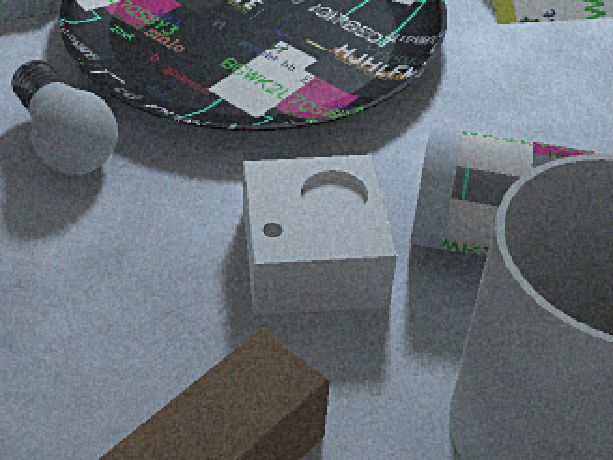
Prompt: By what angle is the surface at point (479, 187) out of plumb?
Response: around 49°

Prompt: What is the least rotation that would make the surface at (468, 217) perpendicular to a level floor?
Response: around 20°

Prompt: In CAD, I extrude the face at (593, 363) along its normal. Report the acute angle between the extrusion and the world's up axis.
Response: around 90°

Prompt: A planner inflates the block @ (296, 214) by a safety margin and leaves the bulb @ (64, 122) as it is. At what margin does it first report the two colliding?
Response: around 3 inches

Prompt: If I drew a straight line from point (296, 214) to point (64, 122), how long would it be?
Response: around 5 inches

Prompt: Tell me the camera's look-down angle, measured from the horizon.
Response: around 46°

